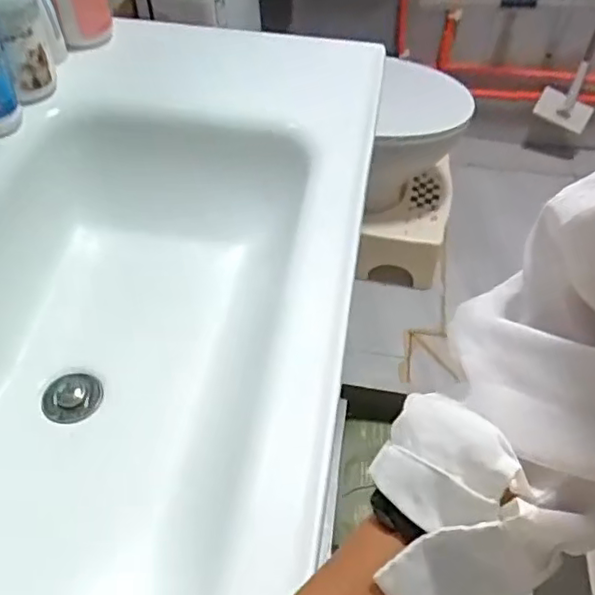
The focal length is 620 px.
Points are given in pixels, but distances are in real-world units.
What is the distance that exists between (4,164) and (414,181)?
1117mm

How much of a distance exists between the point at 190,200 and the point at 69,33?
0.861ft

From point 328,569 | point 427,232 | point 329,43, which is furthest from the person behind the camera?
point 427,232

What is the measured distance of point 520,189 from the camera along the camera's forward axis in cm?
199.7

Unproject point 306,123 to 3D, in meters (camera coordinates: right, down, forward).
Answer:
(0.014, -0.263, 0.944)

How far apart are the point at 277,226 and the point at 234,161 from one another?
94mm

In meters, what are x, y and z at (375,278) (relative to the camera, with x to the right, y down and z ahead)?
(0.200, -0.048, 1.589)

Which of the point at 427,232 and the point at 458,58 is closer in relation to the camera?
the point at 427,232

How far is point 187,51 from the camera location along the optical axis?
0.815 m

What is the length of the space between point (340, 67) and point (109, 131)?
1.169ft

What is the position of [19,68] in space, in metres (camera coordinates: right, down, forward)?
(-0.303, -0.249, 0.678)

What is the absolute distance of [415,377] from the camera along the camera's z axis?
141.1cm

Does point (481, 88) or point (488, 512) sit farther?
point (481, 88)

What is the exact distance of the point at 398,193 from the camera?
1565mm

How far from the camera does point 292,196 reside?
75.4cm

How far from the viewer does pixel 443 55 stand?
1.972 meters

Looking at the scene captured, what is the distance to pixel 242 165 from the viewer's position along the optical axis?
2.405ft

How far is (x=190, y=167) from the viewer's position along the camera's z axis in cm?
72.8

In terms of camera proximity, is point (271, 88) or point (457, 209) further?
point (457, 209)

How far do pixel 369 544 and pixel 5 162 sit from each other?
597mm

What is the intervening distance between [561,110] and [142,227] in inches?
64.71

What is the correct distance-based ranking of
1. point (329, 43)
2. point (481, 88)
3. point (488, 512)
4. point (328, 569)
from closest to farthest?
1. point (488, 512)
2. point (328, 569)
3. point (329, 43)
4. point (481, 88)

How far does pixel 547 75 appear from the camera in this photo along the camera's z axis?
1895 mm
